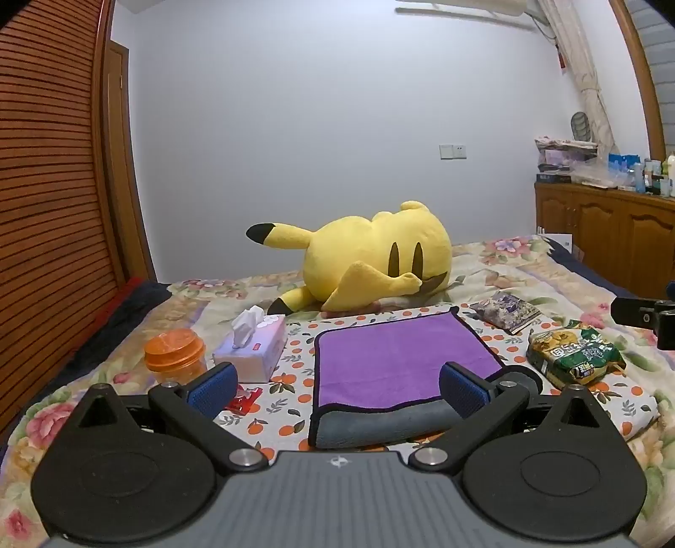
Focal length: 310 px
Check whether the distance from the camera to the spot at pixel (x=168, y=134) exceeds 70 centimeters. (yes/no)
yes
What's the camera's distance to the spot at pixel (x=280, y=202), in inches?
I'd say 70.1 inches.
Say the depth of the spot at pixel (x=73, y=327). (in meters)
Roughly 0.597 meters from the viewpoint.
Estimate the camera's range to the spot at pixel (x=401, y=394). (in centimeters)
Close to 42.2 centimeters.
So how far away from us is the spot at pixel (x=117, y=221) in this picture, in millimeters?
The depth is 802 millimeters.
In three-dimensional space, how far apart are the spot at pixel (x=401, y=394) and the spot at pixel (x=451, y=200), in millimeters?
It comes to 1659 millimeters.
